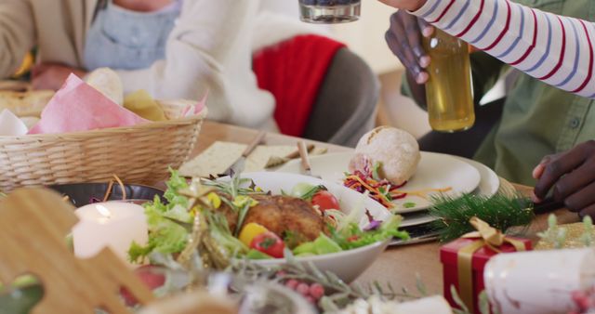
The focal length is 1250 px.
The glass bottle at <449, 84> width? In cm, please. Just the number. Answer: 6.3
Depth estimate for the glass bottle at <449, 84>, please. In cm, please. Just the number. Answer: 174.0
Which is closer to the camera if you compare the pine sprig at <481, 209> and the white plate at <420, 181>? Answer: pine sprig
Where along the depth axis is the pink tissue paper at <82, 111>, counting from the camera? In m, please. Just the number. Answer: 1.590
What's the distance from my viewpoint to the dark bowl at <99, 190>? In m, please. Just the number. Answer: 1.557
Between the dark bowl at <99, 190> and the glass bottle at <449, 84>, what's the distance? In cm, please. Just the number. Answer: 51.5
